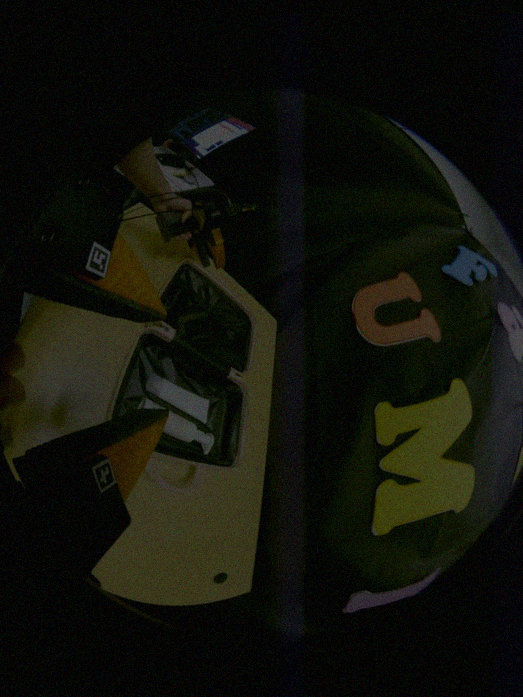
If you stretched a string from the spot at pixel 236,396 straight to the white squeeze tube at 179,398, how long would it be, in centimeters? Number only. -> 19.8
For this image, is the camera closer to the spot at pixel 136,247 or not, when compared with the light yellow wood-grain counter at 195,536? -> nope
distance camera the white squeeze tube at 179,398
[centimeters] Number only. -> 47.2
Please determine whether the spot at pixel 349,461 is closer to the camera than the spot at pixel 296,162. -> yep
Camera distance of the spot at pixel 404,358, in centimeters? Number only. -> 63.0
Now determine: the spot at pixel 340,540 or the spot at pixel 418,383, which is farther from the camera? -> spot at pixel 418,383
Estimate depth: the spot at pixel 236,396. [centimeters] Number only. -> 62.8
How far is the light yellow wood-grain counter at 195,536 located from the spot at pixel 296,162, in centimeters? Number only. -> 134.1
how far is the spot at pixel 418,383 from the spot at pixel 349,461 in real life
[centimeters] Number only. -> 33.6
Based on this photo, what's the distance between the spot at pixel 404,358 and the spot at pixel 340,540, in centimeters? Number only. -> 58.5
